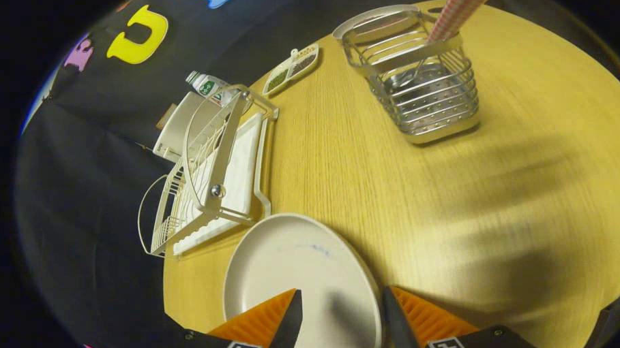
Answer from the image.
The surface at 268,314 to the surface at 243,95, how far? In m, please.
0.358

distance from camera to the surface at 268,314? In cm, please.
9.8

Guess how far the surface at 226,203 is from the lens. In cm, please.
35.1

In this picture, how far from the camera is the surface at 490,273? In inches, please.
3.5

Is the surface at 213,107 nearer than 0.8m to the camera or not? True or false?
true

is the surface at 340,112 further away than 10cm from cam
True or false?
true

